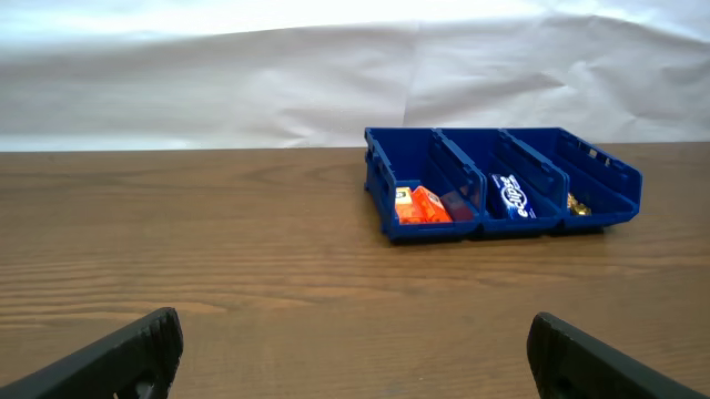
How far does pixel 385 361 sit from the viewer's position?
27.8 centimetres

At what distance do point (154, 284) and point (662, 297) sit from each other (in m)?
0.49

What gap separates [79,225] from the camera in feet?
1.33

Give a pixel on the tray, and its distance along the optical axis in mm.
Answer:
(433, 229), 386 mm

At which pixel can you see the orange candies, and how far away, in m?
(423, 205), 0.417 m

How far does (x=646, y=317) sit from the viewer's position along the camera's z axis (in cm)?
32.9

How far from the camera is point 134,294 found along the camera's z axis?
32.5cm

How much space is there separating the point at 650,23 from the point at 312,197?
62.4cm

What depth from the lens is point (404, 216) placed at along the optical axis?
0.40 meters

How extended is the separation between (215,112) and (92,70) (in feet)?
0.57

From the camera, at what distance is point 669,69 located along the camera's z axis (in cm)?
63.8

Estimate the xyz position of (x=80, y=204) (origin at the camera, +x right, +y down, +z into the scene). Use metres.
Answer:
(-0.331, 0.005, 0.442)

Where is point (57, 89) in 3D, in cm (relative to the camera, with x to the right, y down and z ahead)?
(-42.2, -16.2, 51.8)

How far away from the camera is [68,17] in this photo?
47.7cm

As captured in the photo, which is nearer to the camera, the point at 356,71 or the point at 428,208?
the point at 428,208

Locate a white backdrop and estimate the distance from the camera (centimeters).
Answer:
(223, 78), 53.6 centimeters

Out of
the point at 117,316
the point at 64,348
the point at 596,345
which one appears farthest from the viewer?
the point at 117,316

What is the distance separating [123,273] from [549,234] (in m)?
0.47

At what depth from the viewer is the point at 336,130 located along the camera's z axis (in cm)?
60.4
